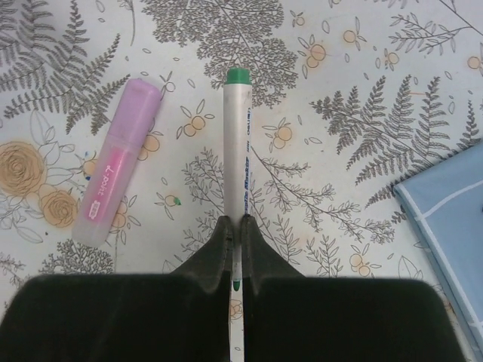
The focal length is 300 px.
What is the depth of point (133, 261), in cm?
21.6
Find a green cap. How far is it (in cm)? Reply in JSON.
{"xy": [238, 75], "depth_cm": 13.0}
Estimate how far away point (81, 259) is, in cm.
21.6
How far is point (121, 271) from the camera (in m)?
0.217
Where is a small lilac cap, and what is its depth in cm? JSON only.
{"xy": [138, 107], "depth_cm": 19.1}
